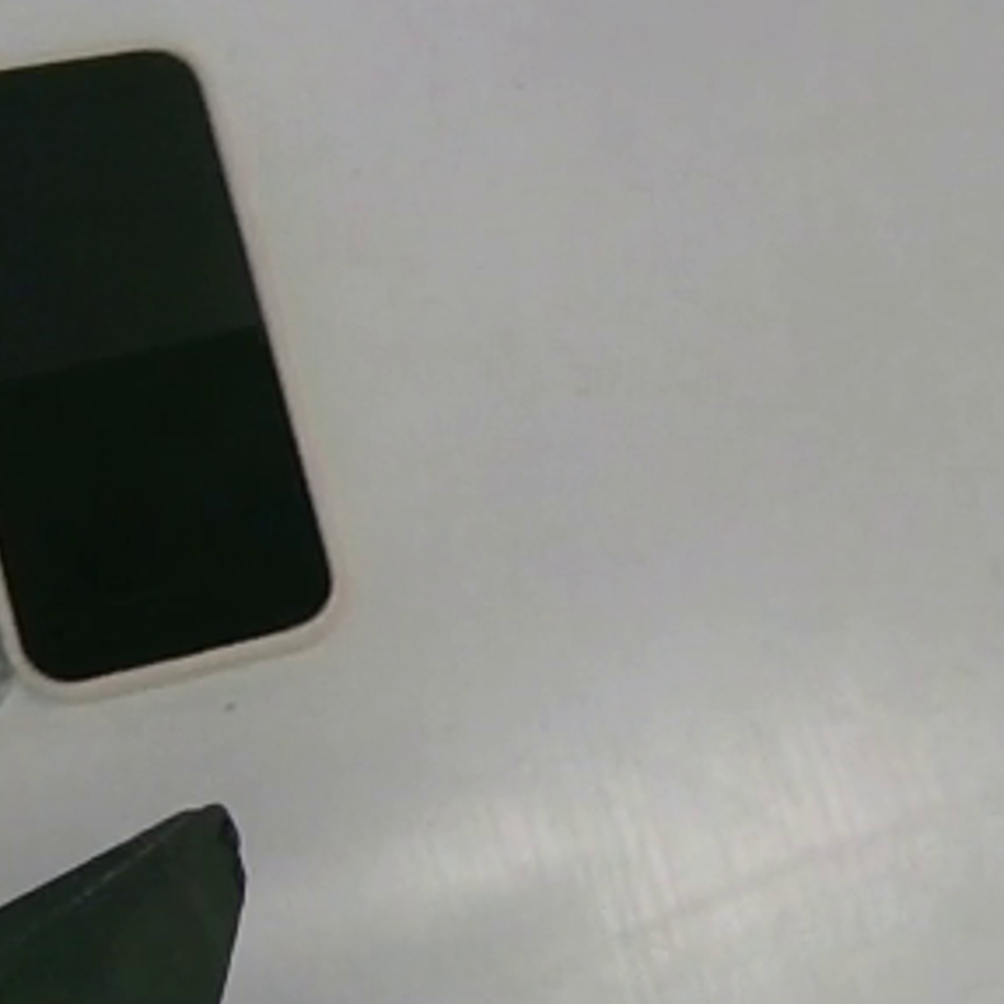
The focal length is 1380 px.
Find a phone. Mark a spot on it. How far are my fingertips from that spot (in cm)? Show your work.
Where the fingertips would meet: pixel (643, 841), depth ~ 14.9 cm
Phone: pixel (148, 505), depth ~ 30.9 cm
Ahead = object depth - fingertip depth = 30.9 - 14.9 = 16.0 cm
Right of the fingertips ~ -11.3 cm
Down from the fingertips ~ -5.7 cm
Straight-line distance = sqrt(ahead**2 + right**2 + down**2) = sqrt(16.0**2 + (-11.3)**2 + (-5.7)**2) = 20.4 cm
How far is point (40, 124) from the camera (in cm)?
31.6
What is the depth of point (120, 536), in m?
0.31
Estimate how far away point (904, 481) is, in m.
0.36
